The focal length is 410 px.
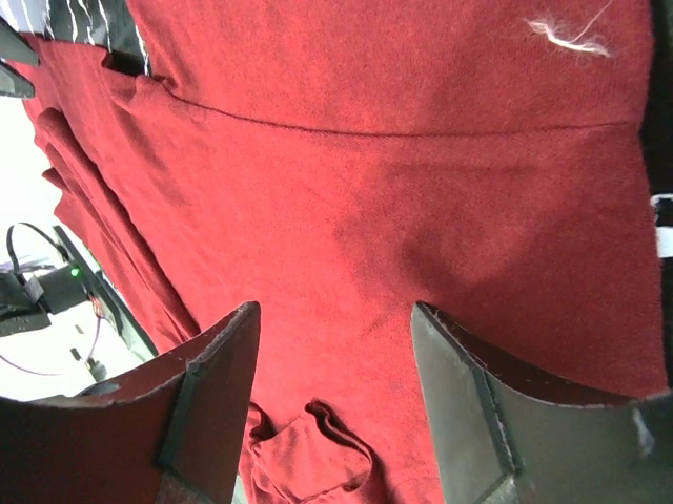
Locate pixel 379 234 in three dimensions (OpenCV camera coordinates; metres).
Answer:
(0.014, -0.008, 0.152)

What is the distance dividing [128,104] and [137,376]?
210mm

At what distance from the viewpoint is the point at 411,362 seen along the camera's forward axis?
0.552 ft

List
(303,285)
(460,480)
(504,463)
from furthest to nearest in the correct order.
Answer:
(303,285) → (460,480) → (504,463)

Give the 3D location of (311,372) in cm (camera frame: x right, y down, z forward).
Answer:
(-1.6, 6.5, 23.3)

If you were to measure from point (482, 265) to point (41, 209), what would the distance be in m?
0.768

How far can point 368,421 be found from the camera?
211mm

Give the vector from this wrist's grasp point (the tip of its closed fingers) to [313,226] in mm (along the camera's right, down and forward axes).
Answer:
(-10, -32, 29)

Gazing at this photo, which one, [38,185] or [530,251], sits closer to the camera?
[530,251]

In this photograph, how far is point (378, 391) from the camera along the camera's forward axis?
0.194 m

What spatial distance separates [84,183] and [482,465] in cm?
44.0

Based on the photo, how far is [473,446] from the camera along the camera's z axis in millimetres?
85

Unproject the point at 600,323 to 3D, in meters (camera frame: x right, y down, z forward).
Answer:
(0.069, 0.018, 0.108)

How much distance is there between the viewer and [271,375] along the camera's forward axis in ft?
0.902

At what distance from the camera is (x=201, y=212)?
25.1cm

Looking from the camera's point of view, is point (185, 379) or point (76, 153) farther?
point (76, 153)

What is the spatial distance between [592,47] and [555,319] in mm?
70

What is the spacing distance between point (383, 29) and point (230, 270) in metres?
0.177

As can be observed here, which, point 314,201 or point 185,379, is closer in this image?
point 185,379

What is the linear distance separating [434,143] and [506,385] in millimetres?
73

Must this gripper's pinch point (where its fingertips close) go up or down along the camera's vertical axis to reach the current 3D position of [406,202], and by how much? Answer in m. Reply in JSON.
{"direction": "up", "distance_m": 0.037}

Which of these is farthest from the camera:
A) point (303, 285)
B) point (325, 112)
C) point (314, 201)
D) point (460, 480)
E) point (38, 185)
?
point (38, 185)

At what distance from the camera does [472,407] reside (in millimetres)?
86

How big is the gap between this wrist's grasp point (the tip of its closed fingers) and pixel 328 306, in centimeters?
4.5

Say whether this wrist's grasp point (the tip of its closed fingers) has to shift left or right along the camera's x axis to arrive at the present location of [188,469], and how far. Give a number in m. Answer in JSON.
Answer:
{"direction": "left", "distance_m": 0.028}

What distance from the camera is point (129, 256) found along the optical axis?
0.406 meters

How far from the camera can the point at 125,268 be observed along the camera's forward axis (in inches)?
17.33
